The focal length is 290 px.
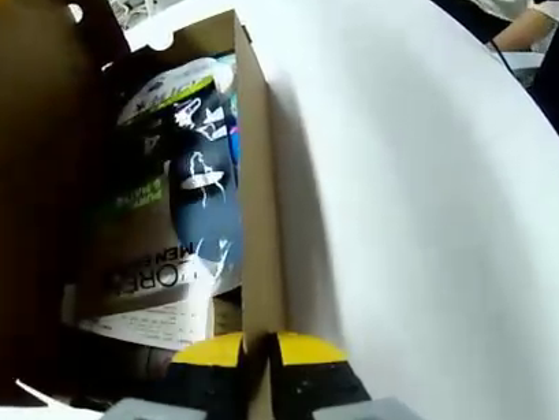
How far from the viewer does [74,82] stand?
17.8 centimetres

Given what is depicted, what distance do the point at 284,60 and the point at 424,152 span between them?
0.186m

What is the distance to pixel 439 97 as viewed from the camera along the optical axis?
0.218m

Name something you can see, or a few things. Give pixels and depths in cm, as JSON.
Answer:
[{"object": "white table", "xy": [436, 190], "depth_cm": 18.5}]

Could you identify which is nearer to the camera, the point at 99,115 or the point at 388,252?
the point at 388,252

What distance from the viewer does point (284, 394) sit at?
7.2 cm

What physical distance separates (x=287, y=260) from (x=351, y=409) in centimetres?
13.3

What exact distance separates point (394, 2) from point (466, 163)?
286 millimetres

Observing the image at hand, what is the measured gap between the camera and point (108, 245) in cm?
15.9

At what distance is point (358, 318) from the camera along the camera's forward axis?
0.163m

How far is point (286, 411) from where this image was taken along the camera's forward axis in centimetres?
6.6

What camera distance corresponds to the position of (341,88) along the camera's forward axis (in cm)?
25.1

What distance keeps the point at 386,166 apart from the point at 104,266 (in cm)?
20.6

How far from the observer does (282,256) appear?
19.1cm

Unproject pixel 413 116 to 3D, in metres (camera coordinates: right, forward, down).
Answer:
(0.115, 0.216, -0.077)

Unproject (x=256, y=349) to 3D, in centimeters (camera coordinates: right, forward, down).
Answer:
(-0.8, 10.3, 5.4)

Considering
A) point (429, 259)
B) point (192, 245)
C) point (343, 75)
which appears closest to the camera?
point (192, 245)

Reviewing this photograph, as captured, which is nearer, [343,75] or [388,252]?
[388,252]
